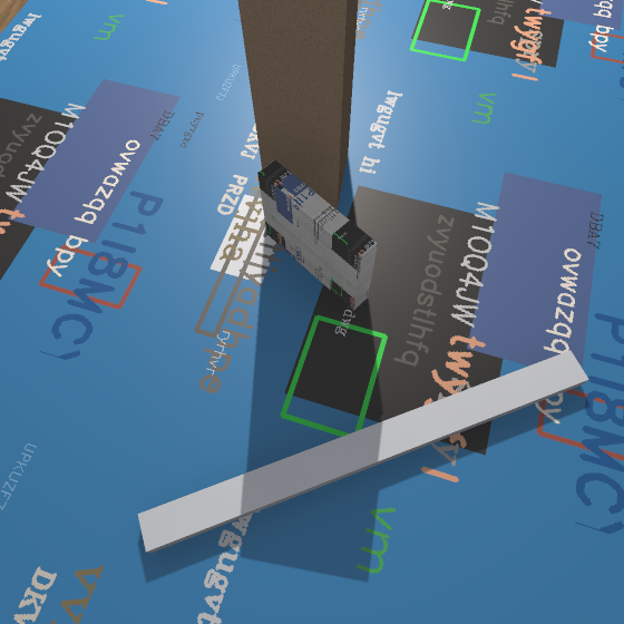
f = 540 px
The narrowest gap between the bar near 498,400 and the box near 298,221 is 8 cm.
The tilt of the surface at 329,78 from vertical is 0 deg.
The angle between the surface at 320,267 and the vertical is 0 deg.
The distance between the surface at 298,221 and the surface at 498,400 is 18 cm.
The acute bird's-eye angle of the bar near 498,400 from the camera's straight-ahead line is 71 deg.
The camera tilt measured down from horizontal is 64 deg.
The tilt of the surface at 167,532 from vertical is 90 deg.
